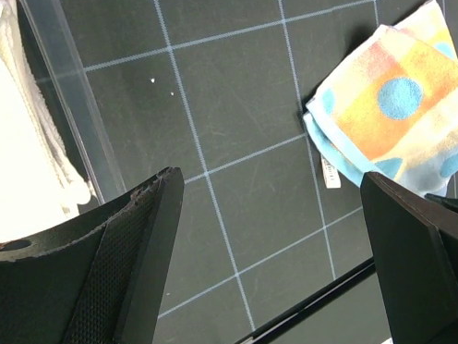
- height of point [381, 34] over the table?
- 0.8 in.
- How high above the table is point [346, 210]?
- 0.0 in.
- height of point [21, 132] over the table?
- 3.2 in.
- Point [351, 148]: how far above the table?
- 0.7 in.
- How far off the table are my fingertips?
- 6.6 in.
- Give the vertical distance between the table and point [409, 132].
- 1.5 in.
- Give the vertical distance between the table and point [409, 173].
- 1.3 in.
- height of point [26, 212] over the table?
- 3.3 in.
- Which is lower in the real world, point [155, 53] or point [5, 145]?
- Point [155, 53].
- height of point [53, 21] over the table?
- 3.4 in.
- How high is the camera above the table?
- 11.6 in.
